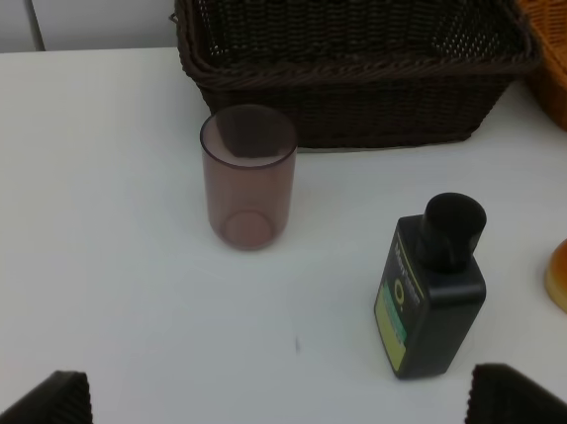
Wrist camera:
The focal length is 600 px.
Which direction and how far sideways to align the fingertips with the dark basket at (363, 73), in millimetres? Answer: right by 77
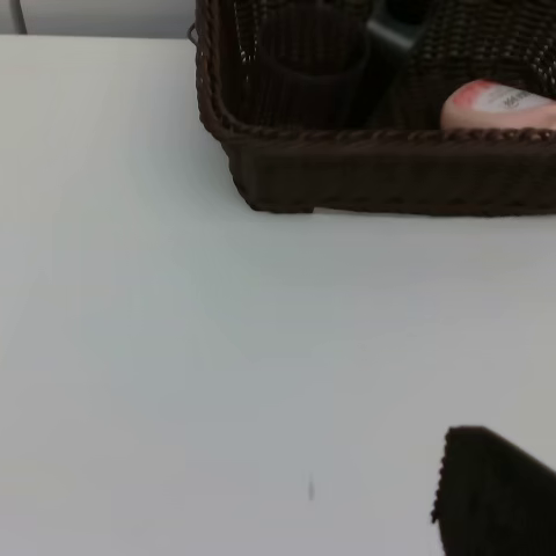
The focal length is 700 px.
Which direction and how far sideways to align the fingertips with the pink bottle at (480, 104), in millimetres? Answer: right by 196
